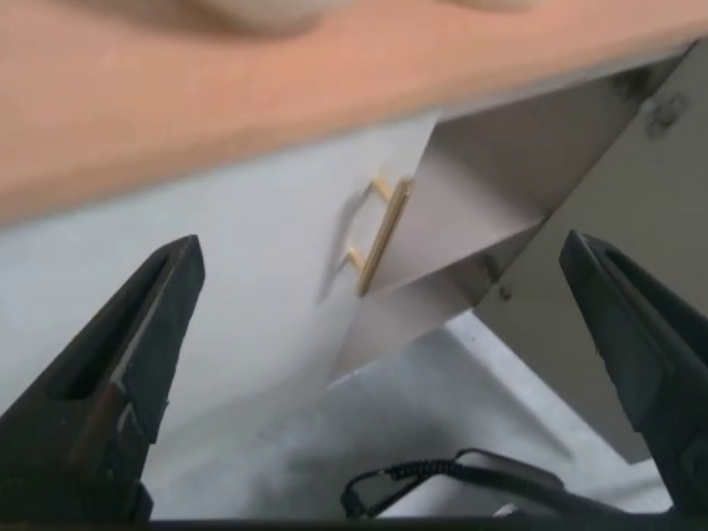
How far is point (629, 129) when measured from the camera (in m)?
0.609

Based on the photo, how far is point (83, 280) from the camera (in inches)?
8.97

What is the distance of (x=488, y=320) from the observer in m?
0.953

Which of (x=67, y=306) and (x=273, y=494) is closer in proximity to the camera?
(x=67, y=306)

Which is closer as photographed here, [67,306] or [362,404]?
[67,306]

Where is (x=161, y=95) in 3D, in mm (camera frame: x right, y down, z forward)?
(-77, -68, 192)

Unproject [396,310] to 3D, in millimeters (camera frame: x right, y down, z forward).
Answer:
(81, 86, 922)

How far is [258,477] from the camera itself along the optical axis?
836mm

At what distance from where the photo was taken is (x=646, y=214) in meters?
0.628

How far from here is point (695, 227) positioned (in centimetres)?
58.6

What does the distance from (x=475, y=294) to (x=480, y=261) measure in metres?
0.075

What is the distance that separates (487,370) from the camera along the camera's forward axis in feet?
3.345

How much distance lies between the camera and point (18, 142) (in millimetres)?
162

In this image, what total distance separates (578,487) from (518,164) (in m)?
0.671

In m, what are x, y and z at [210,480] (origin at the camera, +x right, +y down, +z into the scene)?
(-0.246, 0.369, 0.815)

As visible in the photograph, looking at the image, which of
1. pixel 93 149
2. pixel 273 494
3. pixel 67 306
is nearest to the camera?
pixel 93 149

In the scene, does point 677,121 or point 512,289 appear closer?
point 677,121

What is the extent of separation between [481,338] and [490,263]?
0.222 meters

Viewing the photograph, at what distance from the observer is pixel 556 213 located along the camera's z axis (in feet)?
2.431

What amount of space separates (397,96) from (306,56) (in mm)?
48

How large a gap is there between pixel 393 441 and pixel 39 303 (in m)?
0.794

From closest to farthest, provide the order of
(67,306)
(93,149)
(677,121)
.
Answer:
(93,149), (67,306), (677,121)

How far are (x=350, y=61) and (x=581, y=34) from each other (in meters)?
0.178
